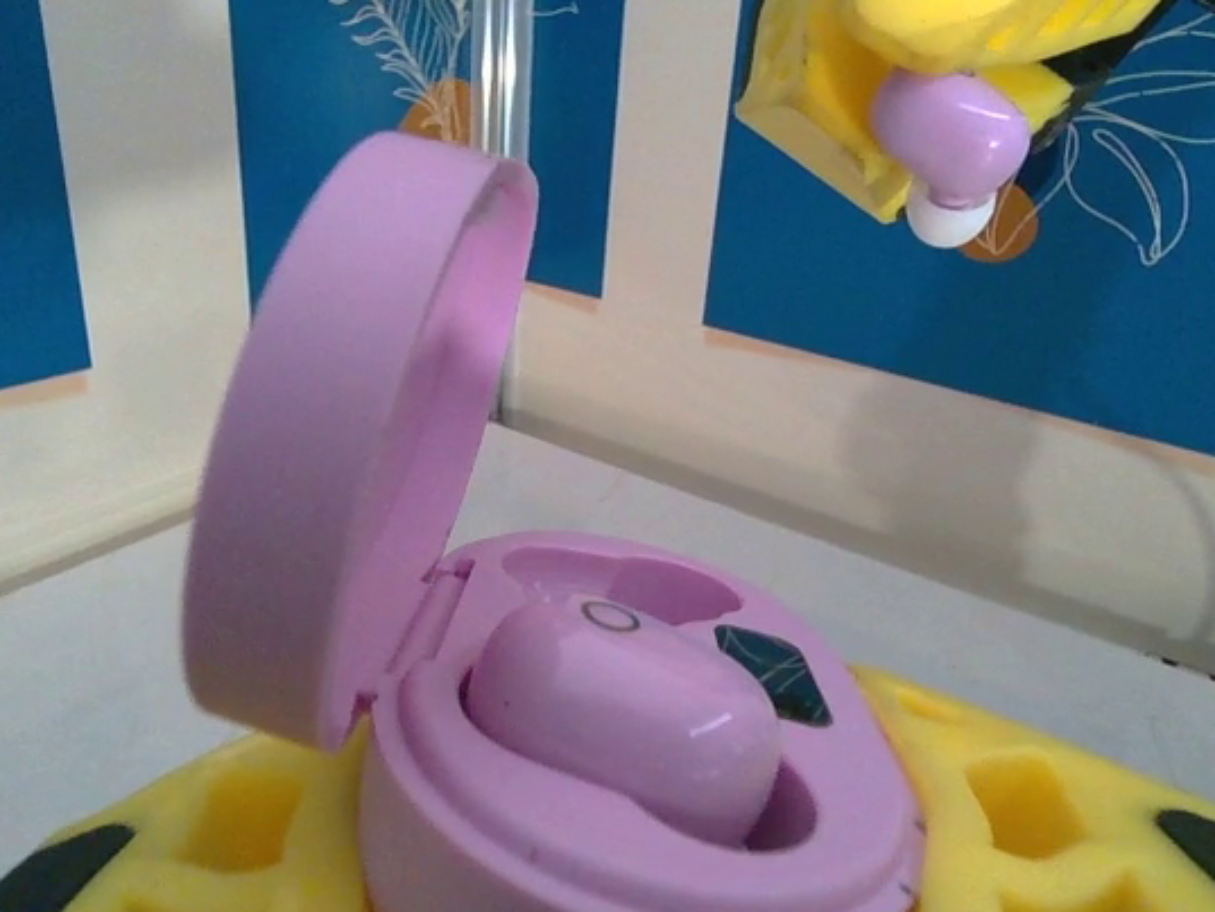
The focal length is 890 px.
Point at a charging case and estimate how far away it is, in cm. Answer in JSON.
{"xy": [333, 618], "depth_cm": 6.3}
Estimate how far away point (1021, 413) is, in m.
0.685
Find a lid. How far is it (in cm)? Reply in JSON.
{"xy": [367, 372], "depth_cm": 6.1}
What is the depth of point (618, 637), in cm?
7.4
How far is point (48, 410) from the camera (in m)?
0.583
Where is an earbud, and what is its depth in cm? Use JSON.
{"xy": [951, 127], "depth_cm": 11.4}
